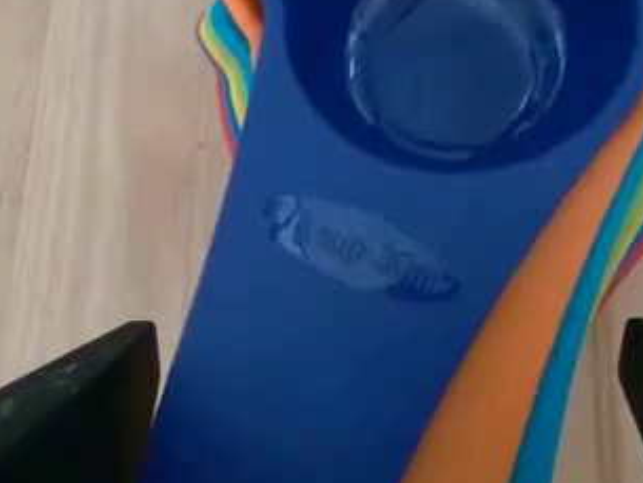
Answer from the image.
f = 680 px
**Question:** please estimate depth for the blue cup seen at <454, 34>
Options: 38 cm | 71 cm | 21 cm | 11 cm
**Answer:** 11 cm

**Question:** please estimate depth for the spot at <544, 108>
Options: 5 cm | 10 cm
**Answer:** 10 cm

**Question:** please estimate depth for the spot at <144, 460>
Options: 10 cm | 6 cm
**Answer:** 10 cm

